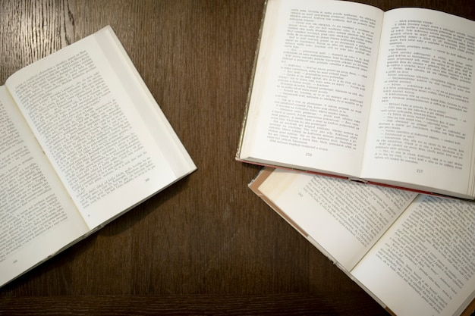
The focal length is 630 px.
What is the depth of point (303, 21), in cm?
71.1
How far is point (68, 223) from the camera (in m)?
0.70
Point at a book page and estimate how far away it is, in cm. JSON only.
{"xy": [96, 126], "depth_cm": 71.4}
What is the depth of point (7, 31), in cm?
73.9
